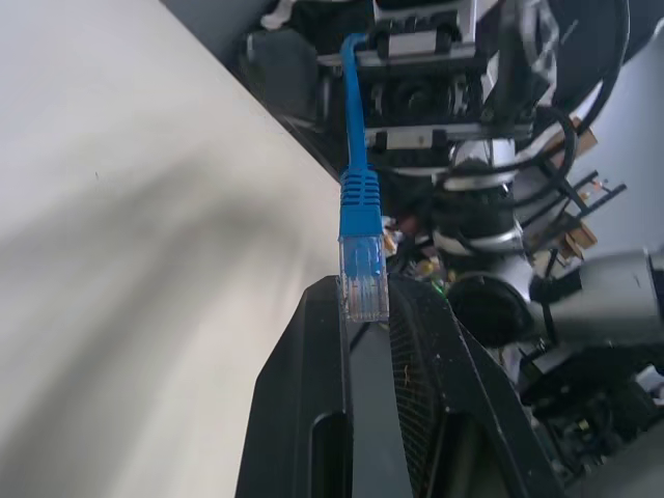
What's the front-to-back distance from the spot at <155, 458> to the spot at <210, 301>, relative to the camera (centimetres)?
8.3

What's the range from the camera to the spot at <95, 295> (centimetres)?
19.4

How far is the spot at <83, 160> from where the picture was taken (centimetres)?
24.3

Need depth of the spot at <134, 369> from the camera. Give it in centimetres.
18.5

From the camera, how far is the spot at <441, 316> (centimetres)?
7.5

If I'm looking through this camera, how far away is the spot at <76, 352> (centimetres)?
17.0

